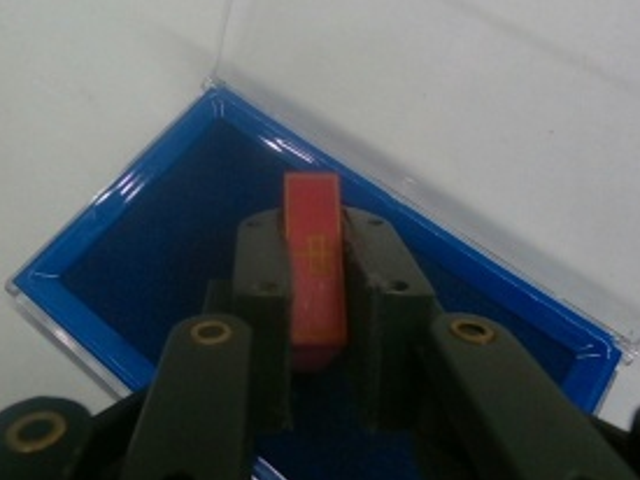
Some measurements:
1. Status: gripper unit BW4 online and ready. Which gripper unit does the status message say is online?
The status message says unit BW4 is online.
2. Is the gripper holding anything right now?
Yes, it is holding a red block between its jaws.
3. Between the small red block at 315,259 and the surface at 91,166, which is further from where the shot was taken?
the surface at 91,166
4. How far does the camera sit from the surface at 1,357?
~5.2 in
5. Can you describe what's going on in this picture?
A dark gripper is holding a red block with a yellowish marking on it. Beneath it is a blue box with a clear plastic edge, sitting on a plain whitish surface.
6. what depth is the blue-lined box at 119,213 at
~5.3 in
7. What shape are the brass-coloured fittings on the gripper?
Round, like rings
